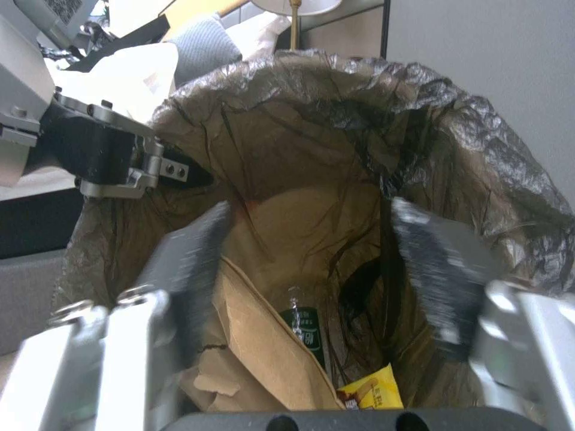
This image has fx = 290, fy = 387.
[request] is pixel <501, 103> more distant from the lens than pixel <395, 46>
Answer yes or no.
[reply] No.
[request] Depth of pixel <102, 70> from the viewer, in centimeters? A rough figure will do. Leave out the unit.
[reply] 82
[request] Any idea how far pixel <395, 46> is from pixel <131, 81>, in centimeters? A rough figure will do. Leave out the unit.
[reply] 78
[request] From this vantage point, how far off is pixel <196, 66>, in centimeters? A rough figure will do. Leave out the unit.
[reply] 103
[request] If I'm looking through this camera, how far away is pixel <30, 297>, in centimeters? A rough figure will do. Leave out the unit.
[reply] 77
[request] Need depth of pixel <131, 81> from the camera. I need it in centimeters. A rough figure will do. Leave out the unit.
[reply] 85
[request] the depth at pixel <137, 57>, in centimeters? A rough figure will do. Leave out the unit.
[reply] 88
